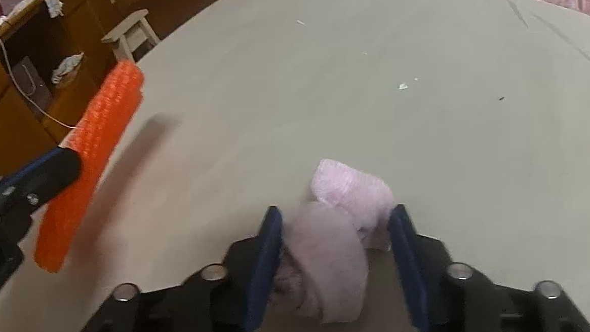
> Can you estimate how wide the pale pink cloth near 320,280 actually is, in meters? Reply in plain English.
In reality, the pale pink cloth near 320,280 is 0.032 m wide.
